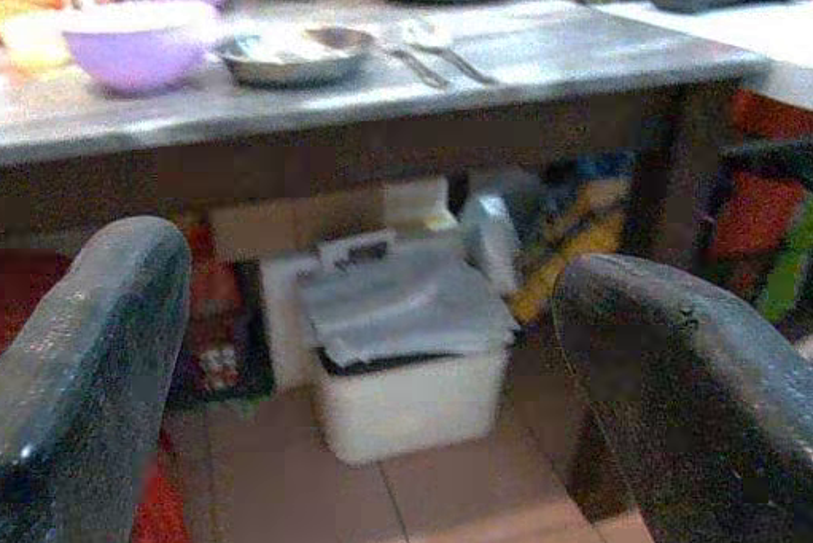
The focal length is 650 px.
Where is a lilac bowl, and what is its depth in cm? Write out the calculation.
Pixel: (139, 56)
Edge pixels: (70, 51), (215, 41)
Apparent span = √((215 − 70)² + (51 − 41)²) = 145 px
Physical span ≈ 12.5 cm
Depth = focal length × physical span ÷ apparent span = 650 × 12.5 ÷ 145 = 56.0 cm
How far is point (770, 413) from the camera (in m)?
0.062
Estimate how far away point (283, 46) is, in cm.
66.5
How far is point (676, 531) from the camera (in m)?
0.076
